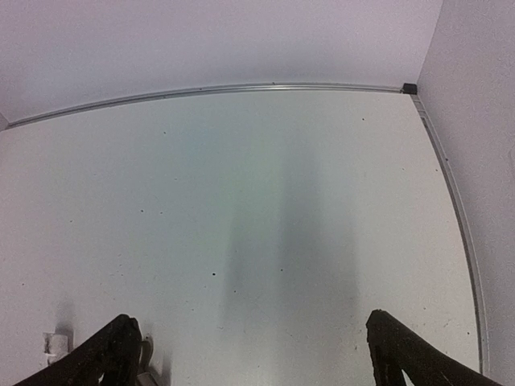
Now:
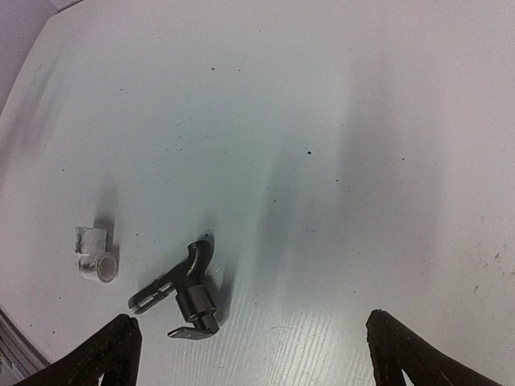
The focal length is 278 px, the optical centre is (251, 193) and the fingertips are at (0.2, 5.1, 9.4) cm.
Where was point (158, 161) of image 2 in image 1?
[105, 283]
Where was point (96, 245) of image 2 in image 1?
[61, 348]
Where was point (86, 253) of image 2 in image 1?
[54, 354]
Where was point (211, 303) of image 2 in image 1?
[156, 384]
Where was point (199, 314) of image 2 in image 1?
out of view
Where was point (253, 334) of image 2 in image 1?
out of view
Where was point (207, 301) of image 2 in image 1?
[152, 384]
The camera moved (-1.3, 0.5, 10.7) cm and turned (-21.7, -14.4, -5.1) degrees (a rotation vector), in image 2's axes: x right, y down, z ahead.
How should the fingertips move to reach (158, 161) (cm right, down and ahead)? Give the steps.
Same point in image 1: (105, 283)
Lens distortion: too large to triangulate
Depth by eye ≈ 28.3 cm
Right of the camera ≈ -9.9 cm
Down from the camera ≈ -3.4 cm
Offset = (right, down, depth) - fingertips = (-9.9, -3.4, 28.3) - (0.2, 5.1, 9.4) = (-10.1, -8.5, 18.9) cm
Would closing now pinch that exact spot? no
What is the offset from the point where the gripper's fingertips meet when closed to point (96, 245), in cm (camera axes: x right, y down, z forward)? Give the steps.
Same point in image 1: (61, 348)
Lens distortion: too large to triangulate
Depth by eye ≈ 26.3 cm
Right of the camera ≈ -16.7 cm
Down from the camera ≈ 5.6 cm
Offset = (right, down, depth) - fingertips = (-16.7, 5.6, 26.3) - (0.2, 5.1, 9.4) = (-16.9, 0.5, 16.9) cm
Would closing now pinch that exact spot? no
